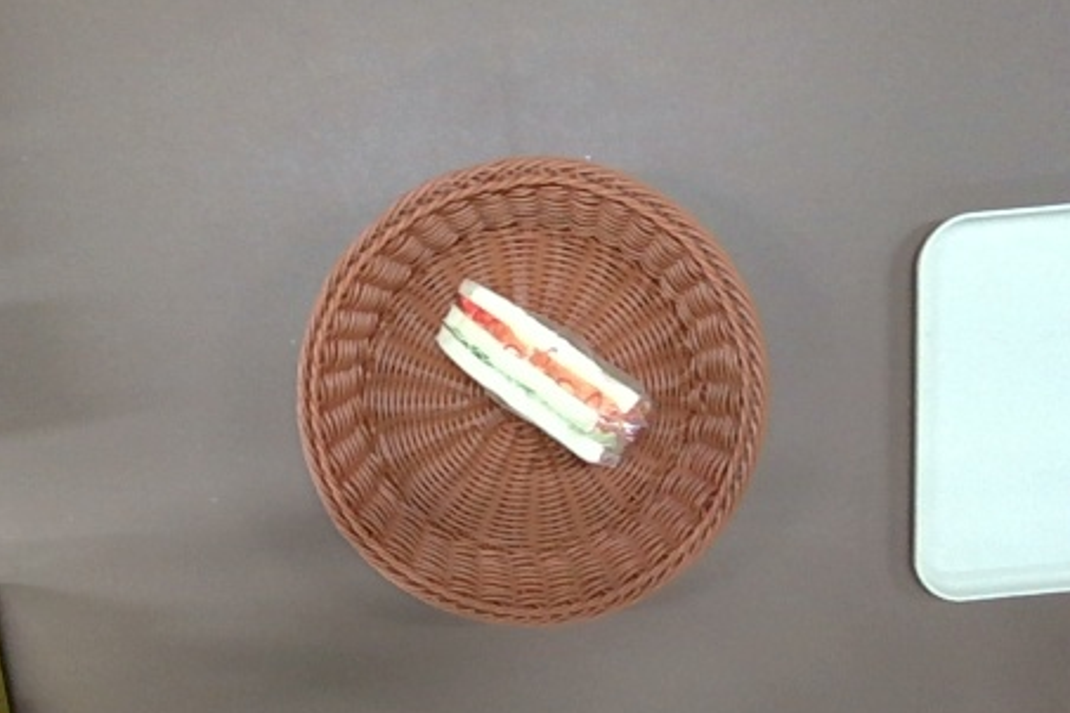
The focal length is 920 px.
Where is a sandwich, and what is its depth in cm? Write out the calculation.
Location: (542, 369)
Endpoints: (513, 410), (563, 339)
Size in the image = √((563 − 513)² + (410 − 339)²) = 87 px
True size ≈ 5.0 cm
Depth = focal length × true size ÷ size in the image = 920 × 5.0 ÷ 87 = 52.9 cm
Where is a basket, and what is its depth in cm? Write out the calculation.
Location: (428, 520)
Endpoints: (298, 390), (766, 390)
Size in the image = 766 − 298 = 468 px
True size ≈ 29.1 cm
Depth = focal length × true size ÷ size in the image = 920 × 29.1 ÷ 468 = 57.2 cm
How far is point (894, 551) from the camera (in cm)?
64.7
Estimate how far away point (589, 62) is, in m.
0.578
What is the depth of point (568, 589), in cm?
61.7
